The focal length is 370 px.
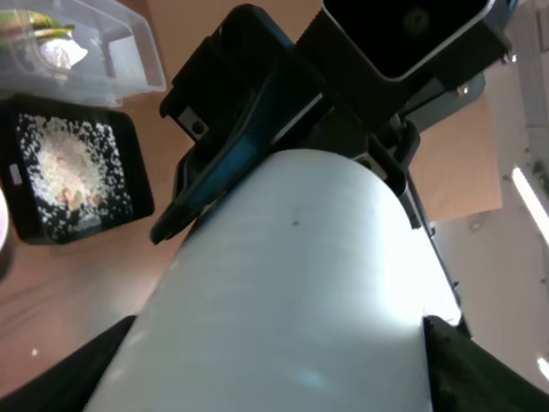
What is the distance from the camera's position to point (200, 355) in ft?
0.208

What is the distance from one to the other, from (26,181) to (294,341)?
461 mm

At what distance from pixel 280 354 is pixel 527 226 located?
12.601 ft

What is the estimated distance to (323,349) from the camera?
0.214 ft

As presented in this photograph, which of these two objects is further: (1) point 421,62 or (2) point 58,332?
(2) point 58,332

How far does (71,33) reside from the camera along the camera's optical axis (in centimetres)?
57.4

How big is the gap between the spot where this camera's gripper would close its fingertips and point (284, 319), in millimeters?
30

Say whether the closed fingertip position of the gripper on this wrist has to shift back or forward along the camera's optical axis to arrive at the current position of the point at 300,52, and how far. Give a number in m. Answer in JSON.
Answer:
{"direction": "forward", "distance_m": 0.049}

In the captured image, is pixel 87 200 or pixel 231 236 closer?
pixel 231 236

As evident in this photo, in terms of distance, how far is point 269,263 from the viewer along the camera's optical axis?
0.259ft

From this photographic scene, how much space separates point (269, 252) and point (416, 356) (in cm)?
3.7

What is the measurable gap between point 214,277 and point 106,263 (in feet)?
1.852

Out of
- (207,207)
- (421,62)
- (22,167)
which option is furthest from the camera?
(22,167)

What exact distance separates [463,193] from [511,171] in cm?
273.5

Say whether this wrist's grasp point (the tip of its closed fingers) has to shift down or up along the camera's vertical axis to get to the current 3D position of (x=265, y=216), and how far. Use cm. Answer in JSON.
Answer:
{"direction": "up", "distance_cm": 3.1}

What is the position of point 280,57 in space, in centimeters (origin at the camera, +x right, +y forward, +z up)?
(0.2, 13.8, 5.5)

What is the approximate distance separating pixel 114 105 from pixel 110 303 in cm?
35.8

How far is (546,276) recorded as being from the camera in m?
3.269

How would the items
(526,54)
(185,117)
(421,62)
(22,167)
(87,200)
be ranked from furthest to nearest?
(526,54) → (87,200) → (22,167) → (185,117) → (421,62)

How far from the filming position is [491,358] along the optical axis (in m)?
0.068

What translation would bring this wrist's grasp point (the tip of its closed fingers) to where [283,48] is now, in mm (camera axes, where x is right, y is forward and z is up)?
(4, 45, 93)

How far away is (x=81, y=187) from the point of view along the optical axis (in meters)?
0.556

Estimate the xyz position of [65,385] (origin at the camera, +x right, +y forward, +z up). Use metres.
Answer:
(-0.036, 0.063, -0.031)

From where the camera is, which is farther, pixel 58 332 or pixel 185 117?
pixel 58 332

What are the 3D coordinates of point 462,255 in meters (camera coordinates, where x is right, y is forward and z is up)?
(1.680, 3.303, -0.444)

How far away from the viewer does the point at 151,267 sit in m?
0.703

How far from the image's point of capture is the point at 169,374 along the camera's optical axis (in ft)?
0.204
